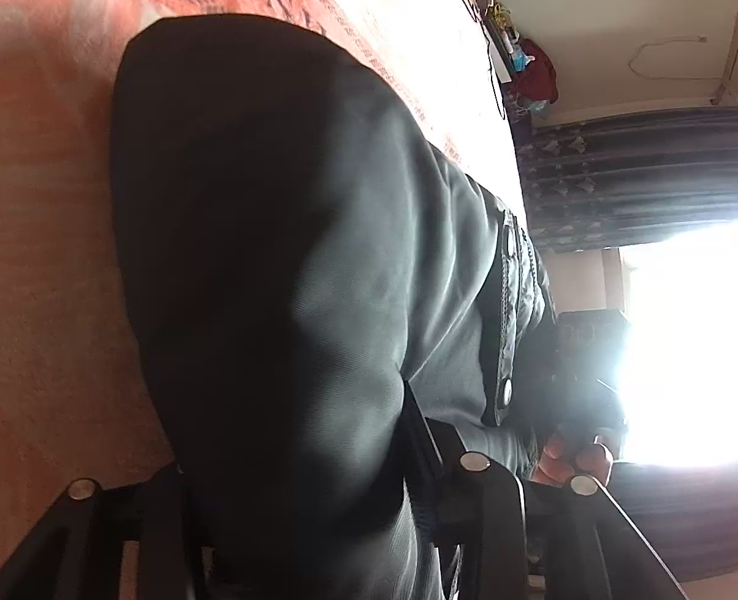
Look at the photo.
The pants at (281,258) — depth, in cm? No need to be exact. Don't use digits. eight centimetres
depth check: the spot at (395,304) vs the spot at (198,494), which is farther the spot at (395,304)
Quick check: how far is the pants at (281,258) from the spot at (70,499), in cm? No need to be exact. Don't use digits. eight centimetres
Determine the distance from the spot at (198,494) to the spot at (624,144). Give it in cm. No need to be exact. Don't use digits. two hundred ninety-nine centimetres
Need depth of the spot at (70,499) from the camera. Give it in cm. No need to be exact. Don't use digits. six centimetres
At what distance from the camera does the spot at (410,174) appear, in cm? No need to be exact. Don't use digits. eleven centimetres
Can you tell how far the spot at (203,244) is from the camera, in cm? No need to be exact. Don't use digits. seven centimetres
